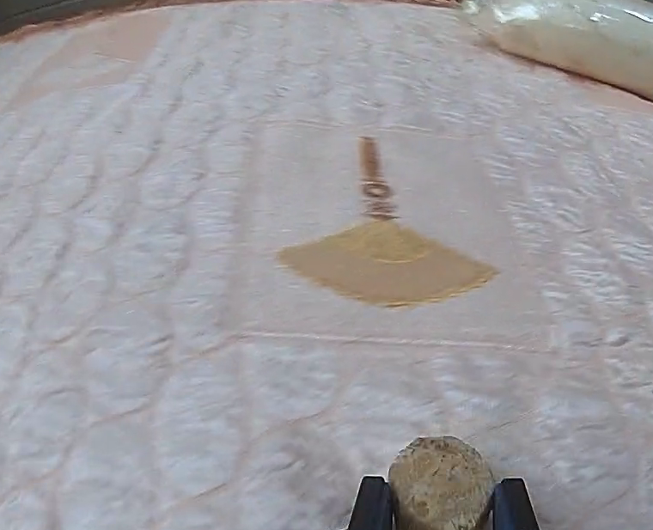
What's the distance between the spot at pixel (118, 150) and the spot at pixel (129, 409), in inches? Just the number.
5.8

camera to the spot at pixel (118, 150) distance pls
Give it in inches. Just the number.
9.7

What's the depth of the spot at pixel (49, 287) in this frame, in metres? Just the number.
0.183

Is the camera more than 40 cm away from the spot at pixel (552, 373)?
Nope

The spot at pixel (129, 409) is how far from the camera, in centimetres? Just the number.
14.6

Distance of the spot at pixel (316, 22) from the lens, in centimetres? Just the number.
36.2

